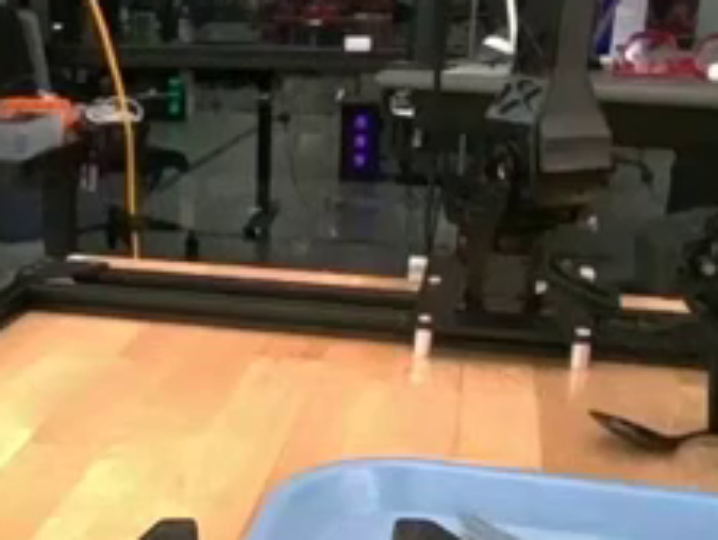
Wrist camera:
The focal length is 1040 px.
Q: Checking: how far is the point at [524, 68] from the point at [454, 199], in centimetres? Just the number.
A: 9.9
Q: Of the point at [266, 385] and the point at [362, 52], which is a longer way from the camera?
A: point at [362, 52]
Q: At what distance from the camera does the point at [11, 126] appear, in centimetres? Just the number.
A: 180.7
